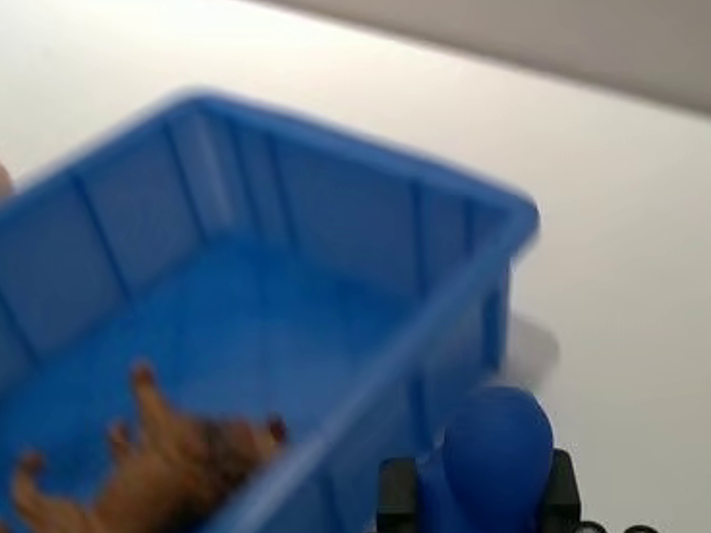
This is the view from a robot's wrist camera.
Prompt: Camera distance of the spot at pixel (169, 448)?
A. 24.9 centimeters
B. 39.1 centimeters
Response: A

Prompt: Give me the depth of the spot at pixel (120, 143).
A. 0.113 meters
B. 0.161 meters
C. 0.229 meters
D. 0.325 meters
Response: D

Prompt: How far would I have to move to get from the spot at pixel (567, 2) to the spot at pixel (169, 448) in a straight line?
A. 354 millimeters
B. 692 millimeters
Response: A

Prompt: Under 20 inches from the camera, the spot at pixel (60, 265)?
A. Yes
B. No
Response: A

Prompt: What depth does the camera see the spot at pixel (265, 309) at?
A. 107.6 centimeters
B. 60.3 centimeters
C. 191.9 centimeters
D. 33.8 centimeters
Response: D

